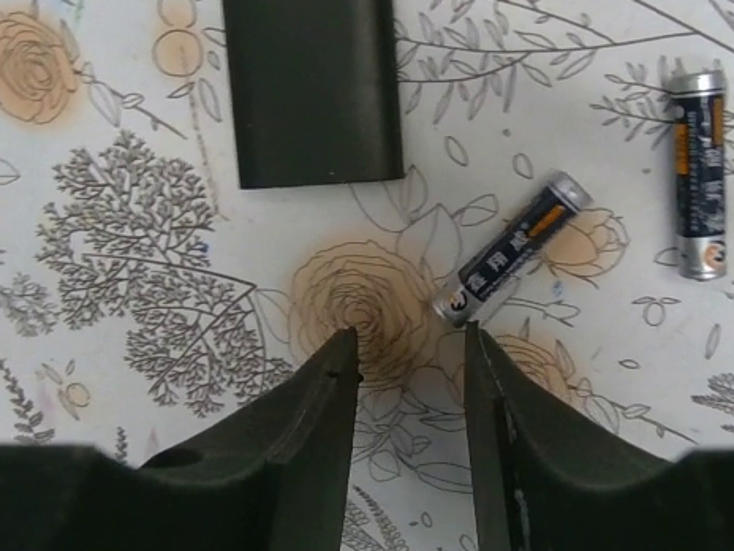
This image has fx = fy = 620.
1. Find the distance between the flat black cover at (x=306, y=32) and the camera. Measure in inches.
Around 5.3 inches
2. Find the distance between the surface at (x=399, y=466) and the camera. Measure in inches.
Around 6.5 inches
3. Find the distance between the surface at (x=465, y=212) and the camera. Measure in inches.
Around 5.6 inches
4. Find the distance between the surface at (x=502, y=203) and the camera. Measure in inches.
Around 5.5 inches
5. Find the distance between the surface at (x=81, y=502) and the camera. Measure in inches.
Around 1.4 inches
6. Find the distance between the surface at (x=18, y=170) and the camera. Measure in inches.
Around 6.7 inches
